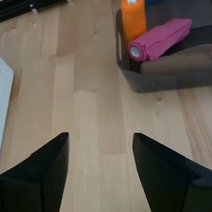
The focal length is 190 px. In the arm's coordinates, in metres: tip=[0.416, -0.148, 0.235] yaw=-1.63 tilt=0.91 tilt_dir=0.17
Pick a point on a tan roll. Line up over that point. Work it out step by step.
Tan roll: at (177, 59)
Going straight down, the gripper lands at: (128, 191)
Gap right in the picture ≈ 0.103 m
Gap up in the picture ≈ 0.183 m
Picture right, in the arm's axes = (cos(yaw), sin(yaw)) = (cos(-1.63), sin(-1.63)) = (-0.059, -0.998)
Picture up, in the arm's axes = (-sin(yaw), cos(yaw)) = (0.998, -0.059)
Move = gap right · picture right + gap up · picture up = 0.103 · (-0.059, -0.998) + 0.183 · (0.998, -0.059) = (0.177, -0.114) m
Goal = tip + move = (0.416, -0.148) + (0.177, -0.114) = (0.593, -0.262) m
Length of the move = √(0.177² + (-0.114)²) = 0.211 m
Lined up before the move (within 0.02 m)? 0.211 ≥ 0.02, so no
